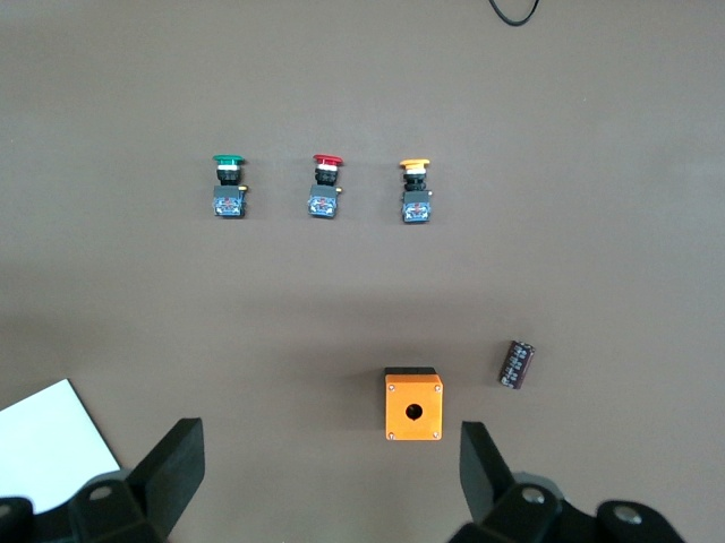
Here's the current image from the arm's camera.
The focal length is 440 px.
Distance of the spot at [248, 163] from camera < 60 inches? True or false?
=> True.
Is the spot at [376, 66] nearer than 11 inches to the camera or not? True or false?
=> False.
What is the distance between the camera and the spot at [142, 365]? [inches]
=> I'd estimate 24.6 inches.
